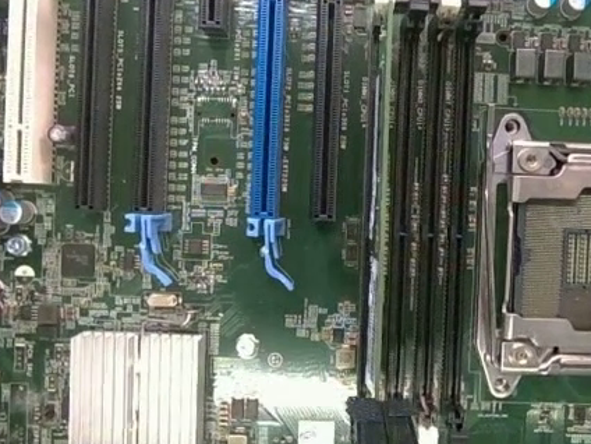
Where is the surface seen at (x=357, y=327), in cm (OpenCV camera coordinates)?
(2.3, 3.8, 19.9)

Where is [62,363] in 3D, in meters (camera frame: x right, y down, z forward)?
(-0.084, 0.051, 0.208)

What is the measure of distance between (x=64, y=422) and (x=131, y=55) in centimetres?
13.5

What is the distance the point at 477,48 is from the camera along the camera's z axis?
0.19 meters

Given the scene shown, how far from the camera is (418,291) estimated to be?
0.641 ft

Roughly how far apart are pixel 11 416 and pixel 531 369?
18.9cm

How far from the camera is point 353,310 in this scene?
19.9 centimetres

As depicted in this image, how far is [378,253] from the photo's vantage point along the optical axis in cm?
17.9

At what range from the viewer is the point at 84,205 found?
0.20m

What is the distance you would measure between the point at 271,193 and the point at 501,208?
3.25 inches

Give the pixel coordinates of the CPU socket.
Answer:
(590, 240)

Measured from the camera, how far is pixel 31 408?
209mm

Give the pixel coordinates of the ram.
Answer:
[375,205]

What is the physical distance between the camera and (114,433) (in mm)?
199

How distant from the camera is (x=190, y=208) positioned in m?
0.20

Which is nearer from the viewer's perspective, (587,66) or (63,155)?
(587,66)

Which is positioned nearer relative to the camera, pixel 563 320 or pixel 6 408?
pixel 563 320

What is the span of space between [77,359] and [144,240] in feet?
0.16
